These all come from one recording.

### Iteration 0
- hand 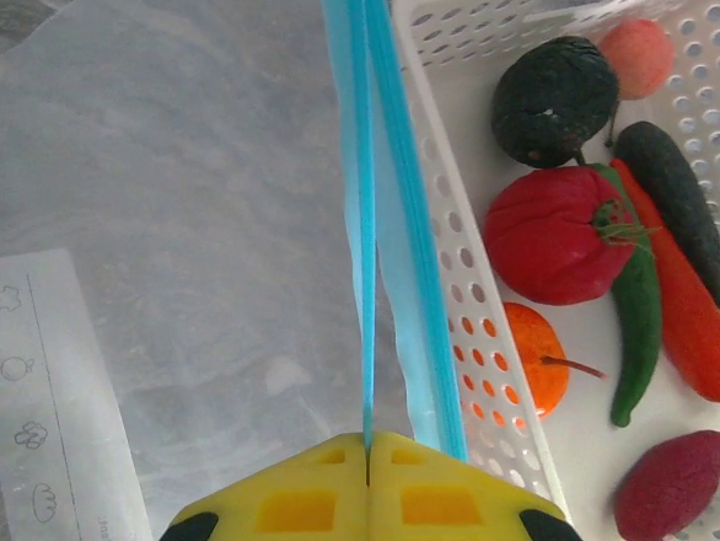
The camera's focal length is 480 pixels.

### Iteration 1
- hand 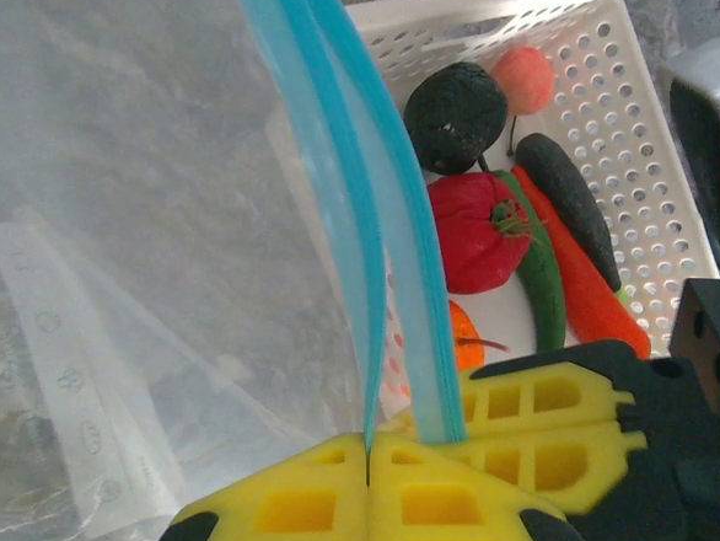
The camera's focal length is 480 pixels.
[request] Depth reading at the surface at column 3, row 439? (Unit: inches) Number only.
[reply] 7.7
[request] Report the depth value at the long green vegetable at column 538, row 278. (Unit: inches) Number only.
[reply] 13.2
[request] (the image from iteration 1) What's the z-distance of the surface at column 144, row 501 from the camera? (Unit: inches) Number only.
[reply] 8.6
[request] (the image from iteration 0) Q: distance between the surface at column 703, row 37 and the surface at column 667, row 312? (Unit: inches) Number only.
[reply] 6.8
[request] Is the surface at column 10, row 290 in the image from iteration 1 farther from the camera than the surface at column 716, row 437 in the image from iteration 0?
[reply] no
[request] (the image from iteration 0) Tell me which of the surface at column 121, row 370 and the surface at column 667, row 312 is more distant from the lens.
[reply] surface at column 667, row 312
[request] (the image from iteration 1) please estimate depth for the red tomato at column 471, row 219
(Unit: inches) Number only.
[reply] 10.0
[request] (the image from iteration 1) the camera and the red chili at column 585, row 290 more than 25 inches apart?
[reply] no
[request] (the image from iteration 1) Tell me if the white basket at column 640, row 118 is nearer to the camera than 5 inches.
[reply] no
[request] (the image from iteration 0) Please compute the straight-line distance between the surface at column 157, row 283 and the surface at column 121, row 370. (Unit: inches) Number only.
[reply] 1.5
